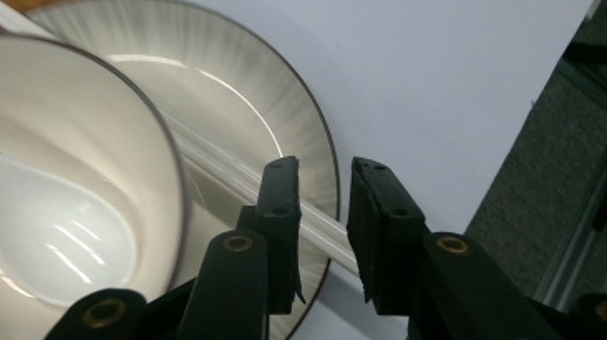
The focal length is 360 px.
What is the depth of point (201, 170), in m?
0.17
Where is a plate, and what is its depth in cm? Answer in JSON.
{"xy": [228, 93], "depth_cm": 18.2}
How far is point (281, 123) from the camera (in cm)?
17.7
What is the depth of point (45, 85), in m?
0.13
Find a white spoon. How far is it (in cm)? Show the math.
Location: (57, 234)
Edge pixels: (2, 269), (47, 175)
Size in the image = sqrt((47 - 2)**2 + (269 - 175)**2) = 104 px
True size ~ 4.1 cm
Distance from the camera = focal length * true size / size in the image = 360 * 4.1 / 104 = 14.2 cm
